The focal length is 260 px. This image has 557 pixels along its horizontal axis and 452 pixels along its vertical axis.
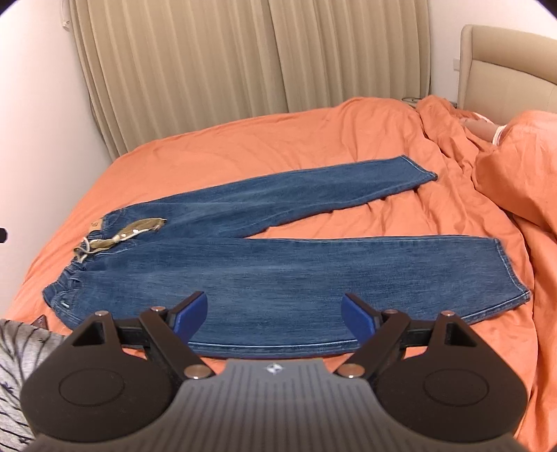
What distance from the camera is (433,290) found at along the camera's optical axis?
305 millimetres

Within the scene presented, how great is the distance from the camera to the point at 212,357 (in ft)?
0.974

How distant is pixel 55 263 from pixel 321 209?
692mm

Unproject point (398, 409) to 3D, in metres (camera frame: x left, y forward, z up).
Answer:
(-0.027, 0.040, -0.038)

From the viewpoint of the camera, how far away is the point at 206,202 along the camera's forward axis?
1.869ft

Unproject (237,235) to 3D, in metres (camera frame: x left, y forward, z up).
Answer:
(0.066, 0.472, -0.003)

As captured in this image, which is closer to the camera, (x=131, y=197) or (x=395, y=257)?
(x=395, y=257)

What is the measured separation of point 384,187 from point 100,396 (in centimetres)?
56.1

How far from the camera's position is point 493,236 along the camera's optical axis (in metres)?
0.342

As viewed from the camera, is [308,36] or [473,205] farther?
[308,36]

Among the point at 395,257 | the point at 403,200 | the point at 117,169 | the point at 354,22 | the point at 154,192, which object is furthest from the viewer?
the point at 354,22

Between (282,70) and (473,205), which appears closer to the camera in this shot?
(473,205)

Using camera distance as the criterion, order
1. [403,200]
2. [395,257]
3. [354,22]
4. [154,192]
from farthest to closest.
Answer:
[354,22] → [154,192] → [403,200] → [395,257]

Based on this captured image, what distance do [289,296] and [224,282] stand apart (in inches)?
4.13

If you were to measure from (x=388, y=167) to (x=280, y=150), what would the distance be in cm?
31.2

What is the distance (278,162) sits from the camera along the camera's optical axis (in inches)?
26.12

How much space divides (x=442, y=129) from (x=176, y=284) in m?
0.883

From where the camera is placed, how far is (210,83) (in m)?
1.416

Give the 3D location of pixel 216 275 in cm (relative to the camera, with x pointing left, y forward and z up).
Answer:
(9.0, 39.5, -6.6)

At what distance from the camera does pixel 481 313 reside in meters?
0.255

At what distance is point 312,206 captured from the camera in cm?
48.9

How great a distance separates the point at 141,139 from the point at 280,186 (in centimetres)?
151.3

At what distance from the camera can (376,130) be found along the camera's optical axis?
2.467 feet
